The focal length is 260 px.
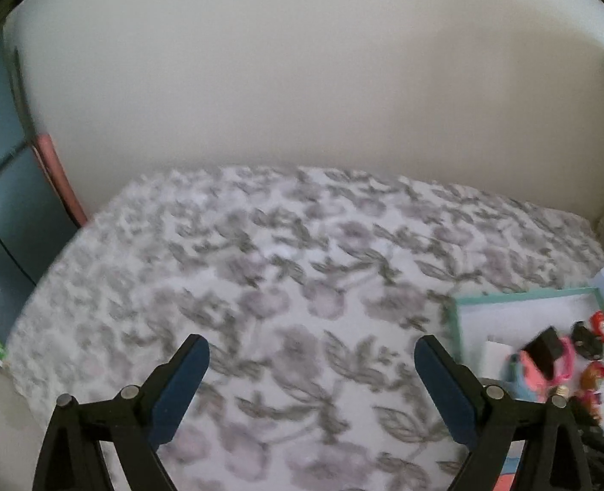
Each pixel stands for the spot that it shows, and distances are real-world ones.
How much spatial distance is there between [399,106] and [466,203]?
0.221 meters

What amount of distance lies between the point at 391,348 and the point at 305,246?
184mm

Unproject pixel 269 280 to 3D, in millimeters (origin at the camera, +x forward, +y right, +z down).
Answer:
(337, -42, 45)

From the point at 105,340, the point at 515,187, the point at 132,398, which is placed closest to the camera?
the point at 132,398

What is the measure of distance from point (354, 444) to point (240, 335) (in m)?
0.171

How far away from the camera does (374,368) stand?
9.27 inches

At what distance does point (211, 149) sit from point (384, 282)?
1.800 feet

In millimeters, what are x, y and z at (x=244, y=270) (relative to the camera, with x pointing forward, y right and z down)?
(352, -78, 34)

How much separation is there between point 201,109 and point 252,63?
0.181 meters

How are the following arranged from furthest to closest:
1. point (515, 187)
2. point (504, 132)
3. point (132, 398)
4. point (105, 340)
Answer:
point (515, 187) → point (504, 132) → point (105, 340) → point (132, 398)

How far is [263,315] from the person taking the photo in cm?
30.0

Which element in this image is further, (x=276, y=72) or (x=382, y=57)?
(x=276, y=72)

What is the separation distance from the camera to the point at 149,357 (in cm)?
26.9

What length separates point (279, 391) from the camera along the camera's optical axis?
23.1 cm

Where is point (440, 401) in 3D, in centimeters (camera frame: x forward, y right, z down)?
(7.5, 5.1, 5.7)

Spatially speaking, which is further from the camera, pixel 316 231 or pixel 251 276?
pixel 316 231

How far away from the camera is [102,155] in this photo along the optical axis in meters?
0.768

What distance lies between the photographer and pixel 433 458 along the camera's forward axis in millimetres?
156

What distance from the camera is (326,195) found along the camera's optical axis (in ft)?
1.497

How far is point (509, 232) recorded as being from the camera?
336mm

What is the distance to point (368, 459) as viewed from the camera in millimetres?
170

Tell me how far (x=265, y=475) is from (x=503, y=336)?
0.957 ft

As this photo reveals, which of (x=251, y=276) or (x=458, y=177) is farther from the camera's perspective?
(x=458, y=177)
